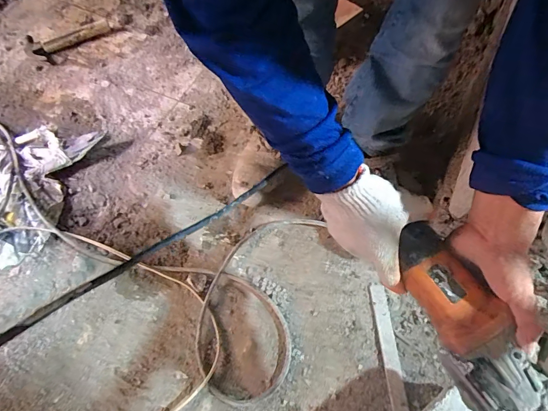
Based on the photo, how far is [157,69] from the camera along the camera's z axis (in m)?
1.000

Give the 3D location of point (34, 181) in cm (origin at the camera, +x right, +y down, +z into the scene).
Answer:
(-53.2, -5.3, 76.8)

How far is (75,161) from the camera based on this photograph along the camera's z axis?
2.700ft

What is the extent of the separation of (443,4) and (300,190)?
0.449 metres

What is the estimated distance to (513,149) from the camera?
13.15 inches

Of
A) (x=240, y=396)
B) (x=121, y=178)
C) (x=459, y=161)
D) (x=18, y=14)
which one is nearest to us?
(x=240, y=396)

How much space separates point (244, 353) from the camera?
637mm

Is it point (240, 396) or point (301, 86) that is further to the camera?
point (240, 396)

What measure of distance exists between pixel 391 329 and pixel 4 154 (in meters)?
0.930

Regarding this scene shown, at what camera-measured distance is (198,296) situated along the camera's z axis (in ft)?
2.246

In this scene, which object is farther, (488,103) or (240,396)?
(240,396)

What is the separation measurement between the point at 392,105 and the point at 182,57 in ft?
2.260

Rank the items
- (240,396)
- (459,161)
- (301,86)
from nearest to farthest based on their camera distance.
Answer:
(301,86) → (240,396) → (459,161)

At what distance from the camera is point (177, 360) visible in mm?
638

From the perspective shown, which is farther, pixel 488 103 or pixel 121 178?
pixel 121 178

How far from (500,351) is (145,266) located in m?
0.596

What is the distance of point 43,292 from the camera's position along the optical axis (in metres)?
0.679

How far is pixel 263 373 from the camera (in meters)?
0.623

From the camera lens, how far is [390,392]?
0.605m

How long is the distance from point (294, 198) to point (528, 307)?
1.639 feet

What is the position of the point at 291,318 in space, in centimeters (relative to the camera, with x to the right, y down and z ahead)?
(3.1, 20.9, 67.0)

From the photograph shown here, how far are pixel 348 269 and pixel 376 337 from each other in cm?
13.2

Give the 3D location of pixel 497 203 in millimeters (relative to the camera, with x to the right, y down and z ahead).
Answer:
(222, -3, 366)
